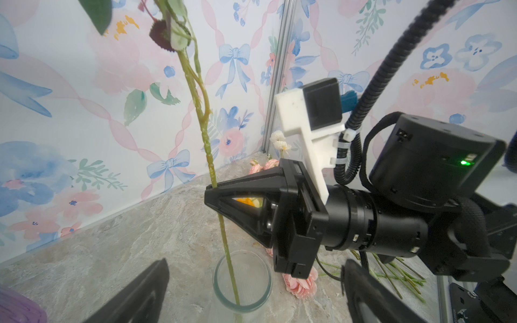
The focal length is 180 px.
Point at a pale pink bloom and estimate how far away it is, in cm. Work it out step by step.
Position in the image: (232, 140)
Endpoints: (228, 130), (234, 155)
Span in the image = √((234 − 228)² + (155 − 130)²) = 26 px
Physical span ≈ 11.6 cm
Depth = focal length × physical span / span in the image = 180 × 11.6 / 26 = 80.3 cm
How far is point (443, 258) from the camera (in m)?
0.164
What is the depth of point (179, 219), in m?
0.502
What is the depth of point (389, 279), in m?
0.439
